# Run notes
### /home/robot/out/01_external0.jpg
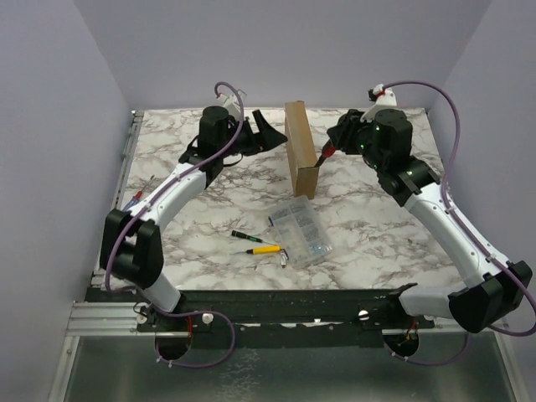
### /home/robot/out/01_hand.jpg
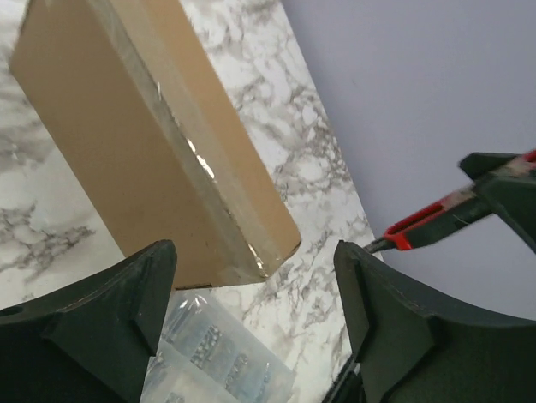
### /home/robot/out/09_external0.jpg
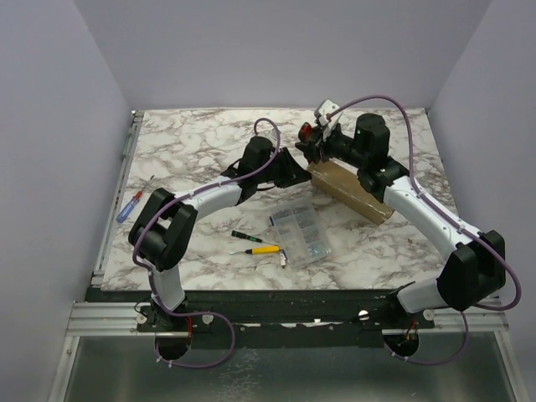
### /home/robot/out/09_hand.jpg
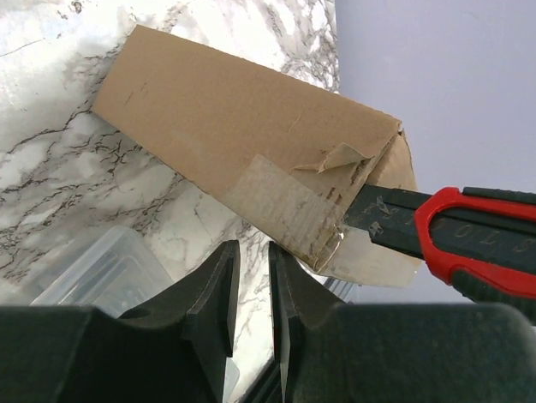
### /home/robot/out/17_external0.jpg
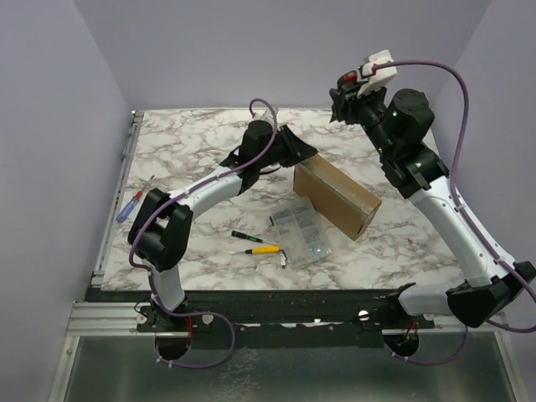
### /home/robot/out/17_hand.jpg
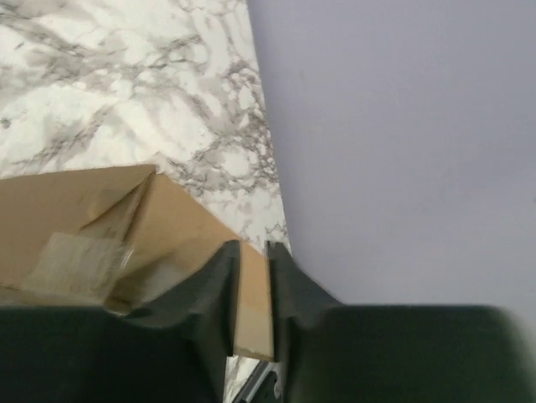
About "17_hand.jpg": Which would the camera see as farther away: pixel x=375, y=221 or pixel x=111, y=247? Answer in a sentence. Pixel x=375, y=221 is further.
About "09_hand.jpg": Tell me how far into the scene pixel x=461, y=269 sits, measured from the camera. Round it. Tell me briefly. 8 centimeters or so.
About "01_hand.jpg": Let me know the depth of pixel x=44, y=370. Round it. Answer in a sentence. Pixel x=44, y=370 sits about 6 centimeters away.
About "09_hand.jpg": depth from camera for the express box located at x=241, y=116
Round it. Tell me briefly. Estimated at 15 centimeters.
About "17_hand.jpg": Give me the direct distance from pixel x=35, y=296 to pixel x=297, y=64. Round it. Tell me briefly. Around 60 centimeters.
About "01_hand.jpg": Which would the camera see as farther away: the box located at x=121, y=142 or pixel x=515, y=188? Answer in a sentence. The box located at x=121, y=142, it's more distant.
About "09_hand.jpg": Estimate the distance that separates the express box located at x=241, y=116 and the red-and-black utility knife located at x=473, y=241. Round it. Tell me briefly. Estimated: 10 centimeters.
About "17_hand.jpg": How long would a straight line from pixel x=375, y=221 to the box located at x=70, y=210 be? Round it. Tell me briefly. Approximately 58 centimeters.
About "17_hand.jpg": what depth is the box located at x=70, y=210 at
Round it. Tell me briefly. Roughly 15 centimeters from the viewpoint.
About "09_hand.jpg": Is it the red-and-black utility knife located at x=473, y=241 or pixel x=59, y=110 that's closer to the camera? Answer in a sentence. That's the red-and-black utility knife located at x=473, y=241.
